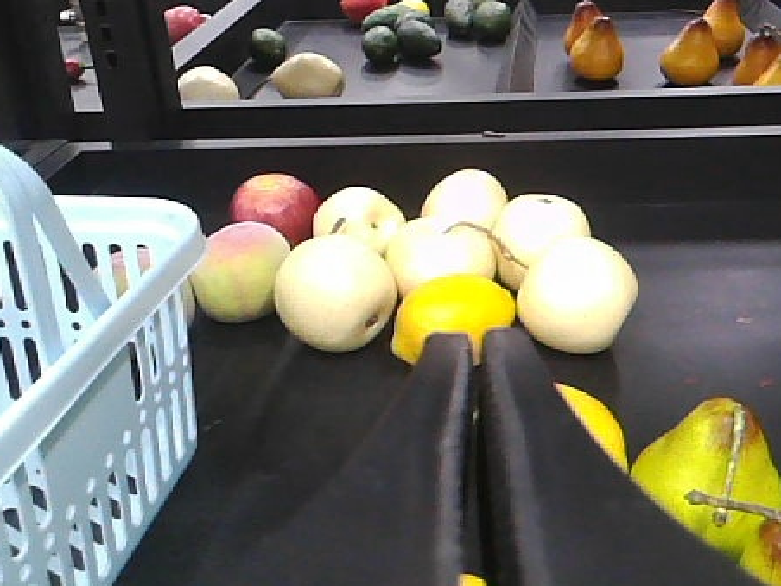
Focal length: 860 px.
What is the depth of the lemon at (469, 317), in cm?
60.0
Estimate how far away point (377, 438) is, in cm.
8.8
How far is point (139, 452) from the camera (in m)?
0.446
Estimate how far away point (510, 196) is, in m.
0.838
